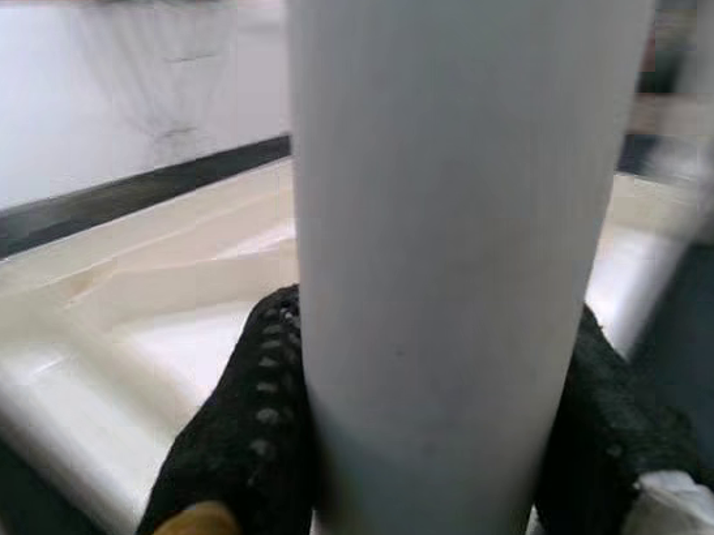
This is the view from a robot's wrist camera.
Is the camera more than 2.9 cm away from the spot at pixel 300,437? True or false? True
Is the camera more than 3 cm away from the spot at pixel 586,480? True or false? True
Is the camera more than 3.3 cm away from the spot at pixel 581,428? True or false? True
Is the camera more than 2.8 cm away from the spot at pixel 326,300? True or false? True
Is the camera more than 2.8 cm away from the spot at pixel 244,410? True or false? True
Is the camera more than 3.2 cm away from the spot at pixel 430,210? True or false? True
